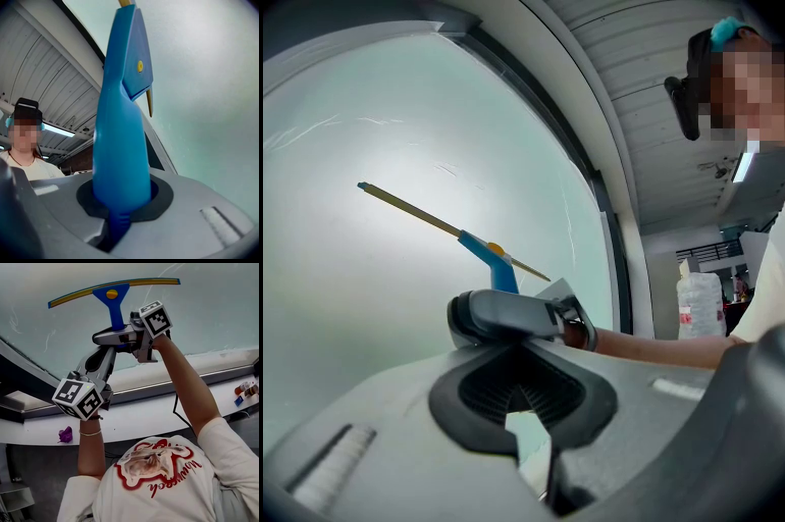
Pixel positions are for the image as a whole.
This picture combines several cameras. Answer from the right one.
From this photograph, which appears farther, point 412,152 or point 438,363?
point 412,152

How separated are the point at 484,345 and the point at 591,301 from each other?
24.89 inches

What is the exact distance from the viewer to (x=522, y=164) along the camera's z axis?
381 mm

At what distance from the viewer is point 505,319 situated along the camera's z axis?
0.095m

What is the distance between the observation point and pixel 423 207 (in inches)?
6.70

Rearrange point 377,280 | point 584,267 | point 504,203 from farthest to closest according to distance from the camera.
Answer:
point 584,267 → point 504,203 → point 377,280

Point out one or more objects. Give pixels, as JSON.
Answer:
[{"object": "squeegee", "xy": [491, 259]}]

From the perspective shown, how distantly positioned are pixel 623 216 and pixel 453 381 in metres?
2.537

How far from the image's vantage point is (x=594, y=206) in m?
1.135

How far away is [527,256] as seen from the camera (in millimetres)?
321

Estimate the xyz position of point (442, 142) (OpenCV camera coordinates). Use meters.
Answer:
(-0.133, -0.202, 0.200)

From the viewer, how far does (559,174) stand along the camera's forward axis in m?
0.602

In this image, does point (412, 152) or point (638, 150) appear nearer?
point (412, 152)

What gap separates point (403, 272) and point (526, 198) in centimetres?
30.9

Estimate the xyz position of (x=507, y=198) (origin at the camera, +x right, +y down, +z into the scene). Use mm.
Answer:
(-32, -132, 307)

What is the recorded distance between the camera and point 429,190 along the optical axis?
178 millimetres

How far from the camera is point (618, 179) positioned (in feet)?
4.929

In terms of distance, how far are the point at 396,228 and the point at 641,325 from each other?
2.241 m
